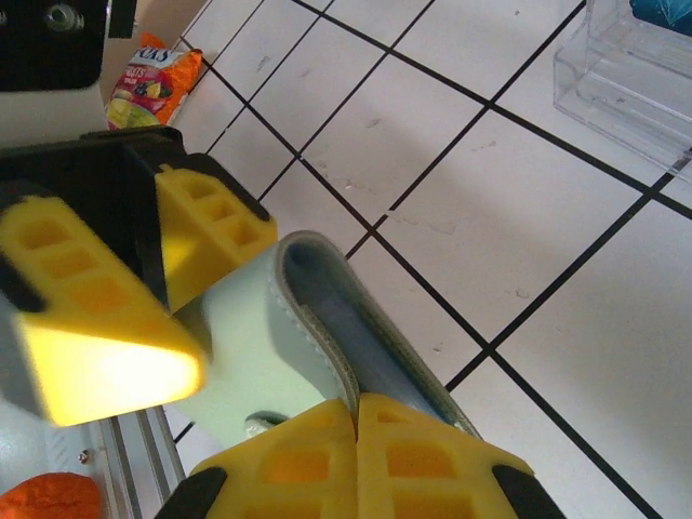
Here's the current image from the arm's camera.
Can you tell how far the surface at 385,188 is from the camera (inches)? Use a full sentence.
From where the picture was taken, the surface at 385,188 is about 10.5in away.
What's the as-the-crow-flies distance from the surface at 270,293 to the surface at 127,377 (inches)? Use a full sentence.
From the surface at 270,293 to the surface at 127,377 it is 1.7in.
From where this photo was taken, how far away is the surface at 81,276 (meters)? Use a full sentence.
The surface at 81,276 has a depth from the camera of 0.101m.
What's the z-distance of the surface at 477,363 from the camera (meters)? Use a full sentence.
The distance between the lens and the surface at 477,363 is 0.203m.
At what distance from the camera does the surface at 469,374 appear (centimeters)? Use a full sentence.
The depth of the surface at 469,374 is 20.3cm.
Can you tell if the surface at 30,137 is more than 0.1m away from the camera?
Yes.
